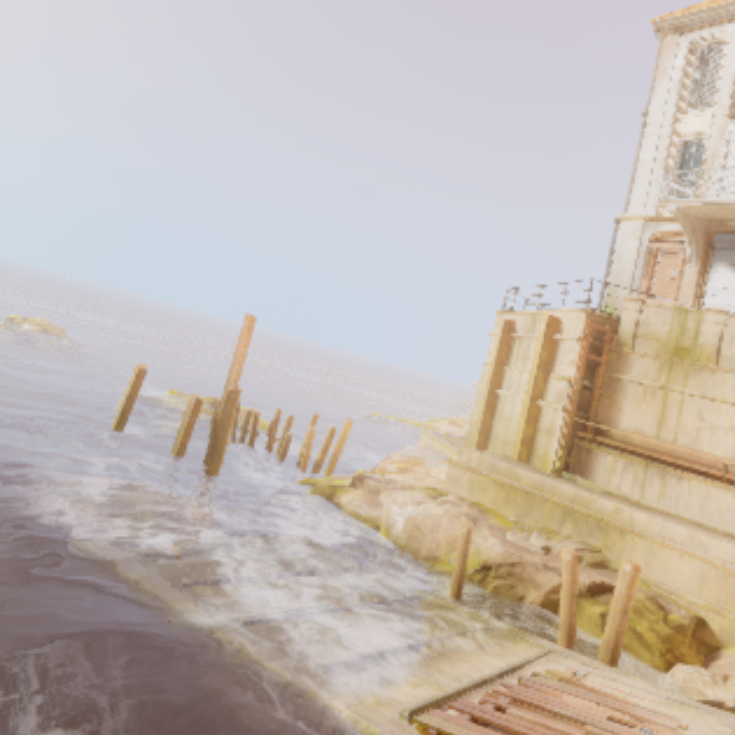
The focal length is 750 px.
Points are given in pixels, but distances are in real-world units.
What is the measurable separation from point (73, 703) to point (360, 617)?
5.86 m

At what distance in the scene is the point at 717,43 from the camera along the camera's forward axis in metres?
27.9

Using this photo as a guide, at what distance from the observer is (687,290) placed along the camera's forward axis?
27.5 m

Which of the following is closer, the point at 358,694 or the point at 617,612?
the point at 358,694

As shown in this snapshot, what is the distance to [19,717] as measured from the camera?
35.0 feet

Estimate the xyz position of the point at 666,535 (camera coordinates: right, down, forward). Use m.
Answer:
(7.12, 3.78, 20.04)

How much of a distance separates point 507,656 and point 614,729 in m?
3.40

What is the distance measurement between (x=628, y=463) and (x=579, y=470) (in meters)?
1.51

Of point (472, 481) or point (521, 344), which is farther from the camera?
point (521, 344)

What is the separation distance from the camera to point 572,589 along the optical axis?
17174mm

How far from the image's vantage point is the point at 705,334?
2188 cm

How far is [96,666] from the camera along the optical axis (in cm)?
1256

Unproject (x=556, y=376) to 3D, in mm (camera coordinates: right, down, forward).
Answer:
(5832, 35, 24684)

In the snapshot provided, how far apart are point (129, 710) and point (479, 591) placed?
1065 centimetres

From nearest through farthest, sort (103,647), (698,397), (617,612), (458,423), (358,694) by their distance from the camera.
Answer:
1. (358,694)
2. (103,647)
3. (617,612)
4. (698,397)
5. (458,423)

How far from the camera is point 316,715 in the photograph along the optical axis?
11577mm

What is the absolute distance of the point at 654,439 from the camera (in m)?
22.4

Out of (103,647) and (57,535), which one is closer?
(103,647)

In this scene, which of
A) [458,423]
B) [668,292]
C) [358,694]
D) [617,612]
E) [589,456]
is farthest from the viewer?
[458,423]

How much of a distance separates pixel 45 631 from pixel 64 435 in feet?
52.6

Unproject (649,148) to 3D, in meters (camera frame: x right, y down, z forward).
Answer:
(11.04, -8.83, 29.42)

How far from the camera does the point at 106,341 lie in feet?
250

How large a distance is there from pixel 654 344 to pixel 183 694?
16.5 m
